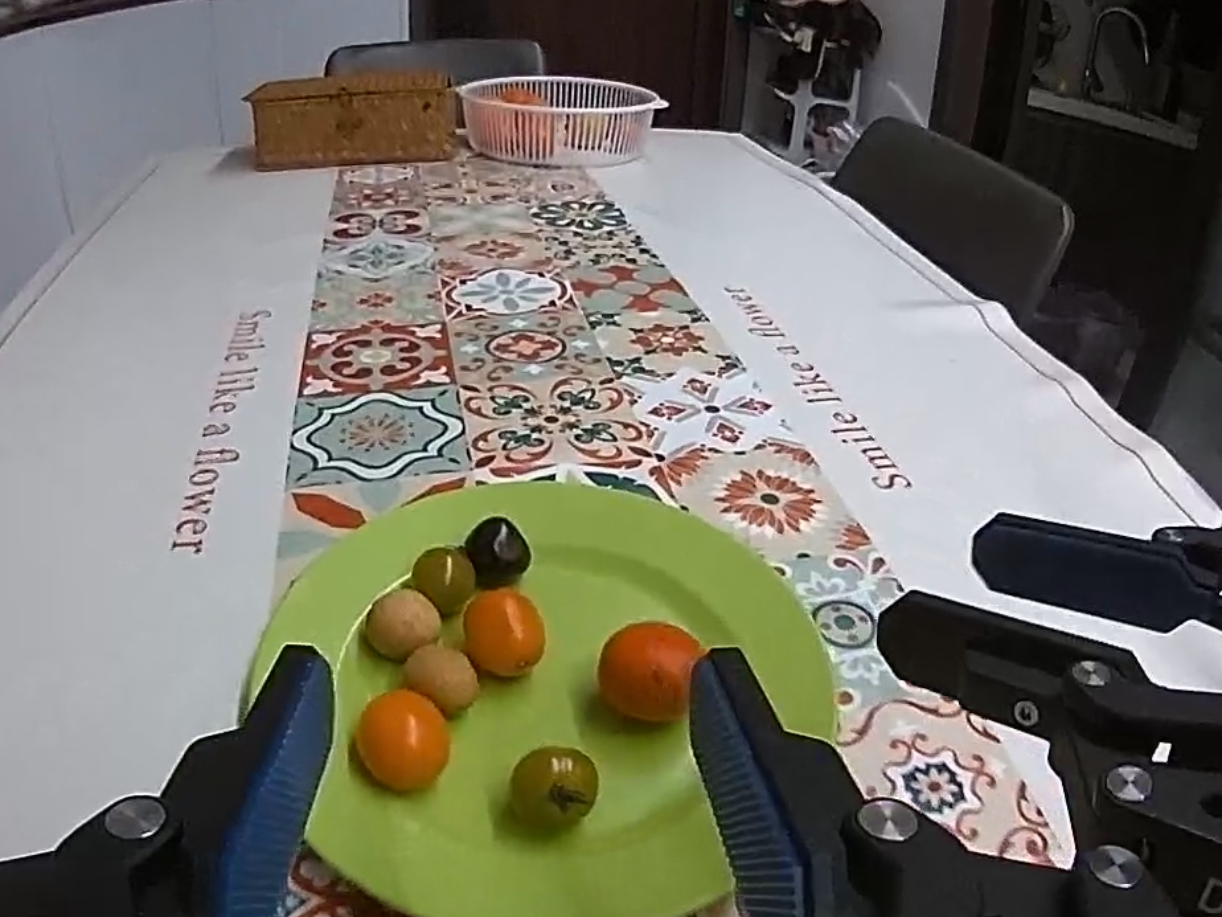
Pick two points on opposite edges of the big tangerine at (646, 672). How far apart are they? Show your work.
Real size ≈ 3.7 cm
Opposite edges: (631, 721), (662, 622)
Size in pixels = sqrt((662 - 631)^2 + (721 - 622)^2) = 104 px
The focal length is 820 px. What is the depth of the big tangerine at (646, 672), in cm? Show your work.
Distance from the camera = focal length * real size / size in pixels = 820 * 3.7 / 104 = 29.2 cm
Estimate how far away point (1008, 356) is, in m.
0.553
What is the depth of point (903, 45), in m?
1.704
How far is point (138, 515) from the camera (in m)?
0.386
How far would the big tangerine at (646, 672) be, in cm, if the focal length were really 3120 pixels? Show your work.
Distance from the camera = focal length * real size / size in pixels = 3120 * 3.7 / 104 = 111.0 cm
